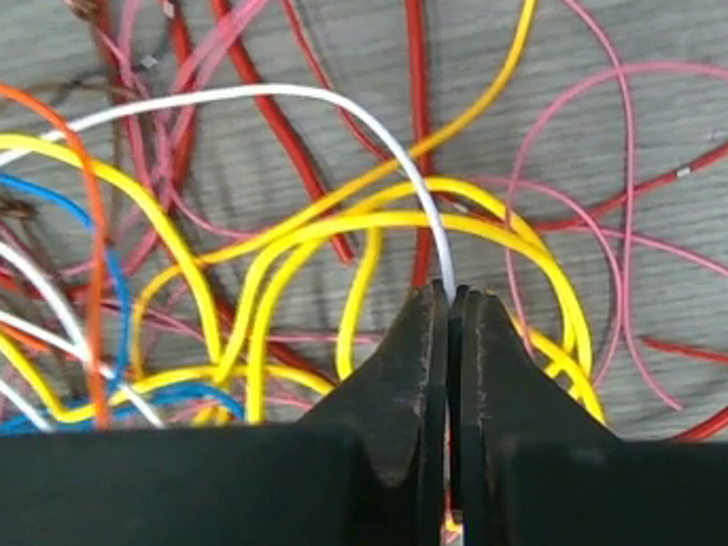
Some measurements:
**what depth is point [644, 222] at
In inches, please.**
7 in

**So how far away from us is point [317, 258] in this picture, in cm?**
19 cm

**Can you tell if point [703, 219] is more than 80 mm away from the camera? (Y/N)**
Y

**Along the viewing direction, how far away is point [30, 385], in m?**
0.22 m

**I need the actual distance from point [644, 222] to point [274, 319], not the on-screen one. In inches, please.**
3 in

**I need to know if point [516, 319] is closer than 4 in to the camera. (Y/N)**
N

